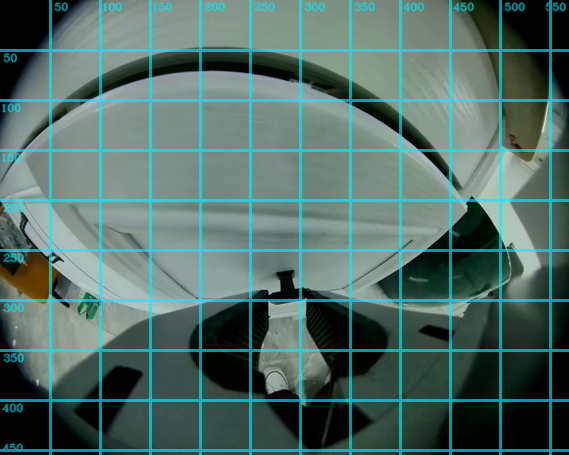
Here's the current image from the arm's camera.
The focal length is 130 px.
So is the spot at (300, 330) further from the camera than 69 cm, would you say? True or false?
False
